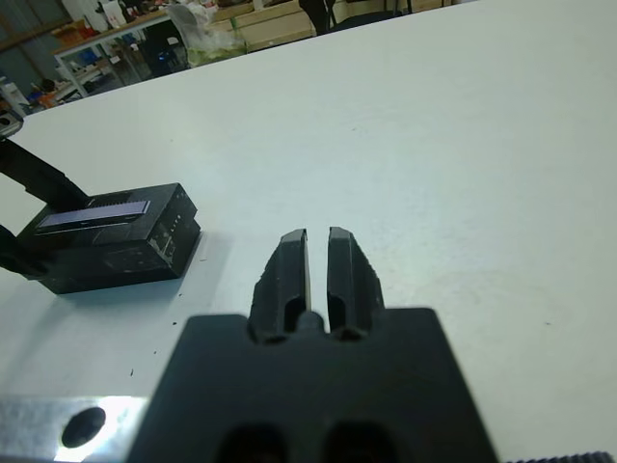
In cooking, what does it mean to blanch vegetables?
Boil briefly, then chill in cold water
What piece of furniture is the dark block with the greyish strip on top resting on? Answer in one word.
Table
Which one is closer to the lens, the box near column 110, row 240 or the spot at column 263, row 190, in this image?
The box near column 110, row 240, it seems.
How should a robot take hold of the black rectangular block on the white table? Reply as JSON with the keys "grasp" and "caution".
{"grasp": "close the jaws across its narrower sides", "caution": "avoid bumping the dark arms that reach it from the left"}
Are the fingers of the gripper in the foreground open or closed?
Nearly closed, with a narrow gap
